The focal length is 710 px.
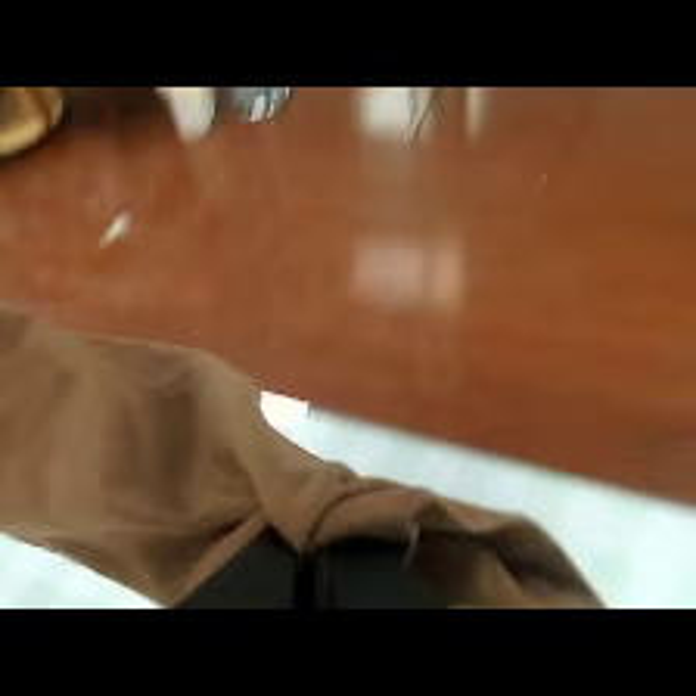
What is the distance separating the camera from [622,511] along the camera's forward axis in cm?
70.5

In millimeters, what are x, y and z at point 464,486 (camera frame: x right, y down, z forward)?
(171, 105, 751)

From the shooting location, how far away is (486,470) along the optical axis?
75.8 centimetres

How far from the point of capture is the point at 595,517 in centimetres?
71.0

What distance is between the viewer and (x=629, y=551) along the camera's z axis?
0.686 m

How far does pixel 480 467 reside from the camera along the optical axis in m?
0.755

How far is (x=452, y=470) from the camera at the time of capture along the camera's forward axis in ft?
2.503

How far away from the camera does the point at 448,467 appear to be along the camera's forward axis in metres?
0.766

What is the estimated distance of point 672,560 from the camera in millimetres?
674

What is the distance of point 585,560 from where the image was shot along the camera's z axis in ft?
2.245
